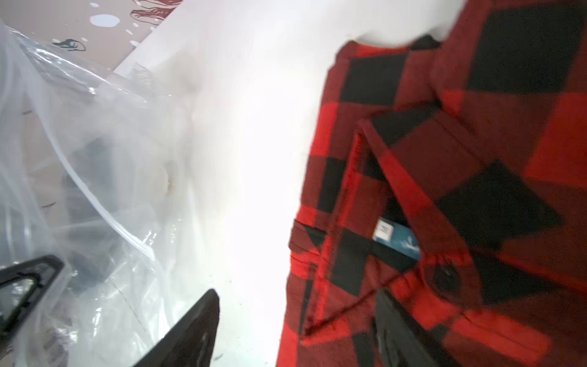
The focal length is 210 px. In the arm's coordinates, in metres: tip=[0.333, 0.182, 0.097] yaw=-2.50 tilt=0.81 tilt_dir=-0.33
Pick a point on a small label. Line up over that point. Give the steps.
Small label: at (384, 230)
Going straight down, the gripper lands at: (338, 272)
Offset right in the image: about 0.032 m
Offset up in the image: about 0.027 m
Image right, in the arm's axes = (cos(yaw), sin(yaw)) = (cos(-2.50), sin(-2.50)) = (-0.801, -0.598)
Image up, in the arm's axes = (-sin(yaw), cos(yaw)) = (0.598, -0.801)
Move = offset right * image right + offset up * image up = 0.032 * (-0.801, -0.598) + 0.027 * (0.598, -0.801) = (-0.009, -0.041) m
New position = tip + move = (0.333, 0.182) + (-0.009, -0.041) = (0.324, 0.141) m
Distance to move = sqrt((-0.009)^2 + (-0.041)^2) = 0.042 m
Lined up before the move (within 0.02 m)? 0.042 >= 0.02, so no
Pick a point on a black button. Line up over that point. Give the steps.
Black button: at (447, 279)
Going straight down, the gripper lands at: (338, 272)
Offset right in the image: about 0.063 m
Offset up in the image: about 0.004 m
Image right, in the arm's axes = (cos(yaw), sin(yaw)) = (cos(-2.50), sin(-2.50)) = (-0.801, -0.598)
Image up, in the arm's axes = (-sin(yaw), cos(yaw)) = (0.598, -0.801)
Move = offset right * image right + offset up * image up = 0.063 * (-0.801, -0.598) + 0.004 * (0.598, -0.801) = (-0.048, -0.041) m
New position = tip + move = (0.333, 0.182) + (-0.048, -0.041) = (0.285, 0.141) m
Distance to move = sqrt((-0.048)^2 + (-0.041)^2) = 0.063 m
Lined up before the move (within 0.02 m)? 0.063 >= 0.02, so no
